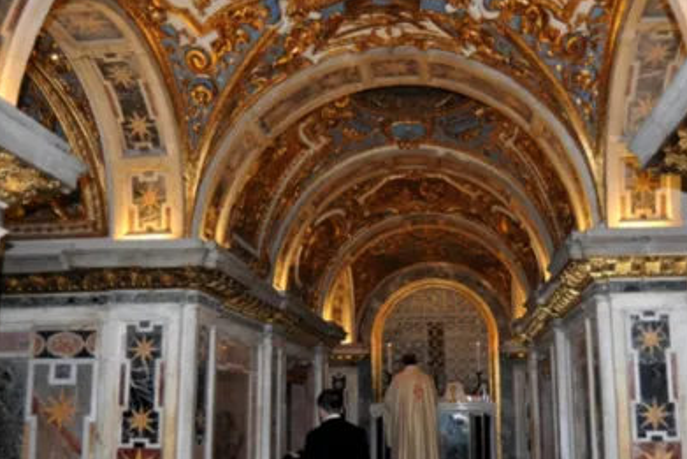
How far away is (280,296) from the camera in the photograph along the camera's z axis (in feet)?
38.7

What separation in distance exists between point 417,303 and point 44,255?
43.8ft

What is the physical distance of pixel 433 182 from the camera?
14.0 m

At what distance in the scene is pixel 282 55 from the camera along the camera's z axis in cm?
847

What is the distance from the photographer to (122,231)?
8.74m

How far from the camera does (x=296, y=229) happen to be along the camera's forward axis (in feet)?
40.0

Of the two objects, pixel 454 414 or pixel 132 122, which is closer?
pixel 132 122

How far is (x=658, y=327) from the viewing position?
7.70 m

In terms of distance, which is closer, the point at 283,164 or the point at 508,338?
the point at 283,164

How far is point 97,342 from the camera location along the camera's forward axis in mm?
8655

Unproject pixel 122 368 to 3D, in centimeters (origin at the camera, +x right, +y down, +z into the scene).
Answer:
(-214, 135, 847)

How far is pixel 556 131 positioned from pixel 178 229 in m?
3.88

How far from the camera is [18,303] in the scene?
890cm

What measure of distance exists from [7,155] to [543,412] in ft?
34.0

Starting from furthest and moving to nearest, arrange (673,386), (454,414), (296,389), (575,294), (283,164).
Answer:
(454,414) > (296,389) > (283,164) > (575,294) > (673,386)

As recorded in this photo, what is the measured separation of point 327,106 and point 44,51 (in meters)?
3.37

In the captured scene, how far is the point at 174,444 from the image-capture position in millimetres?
8250

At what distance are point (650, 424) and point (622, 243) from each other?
167 centimetres

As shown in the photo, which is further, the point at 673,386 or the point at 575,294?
the point at 575,294

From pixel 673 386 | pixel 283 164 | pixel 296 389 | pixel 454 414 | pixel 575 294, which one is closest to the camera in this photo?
pixel 673 386

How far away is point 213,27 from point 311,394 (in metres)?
8.93

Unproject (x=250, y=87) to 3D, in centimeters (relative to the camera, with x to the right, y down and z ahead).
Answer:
(-90, -139, 865)

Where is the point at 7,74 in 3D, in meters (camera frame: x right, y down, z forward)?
(-1.89, -0.87, 5.10)
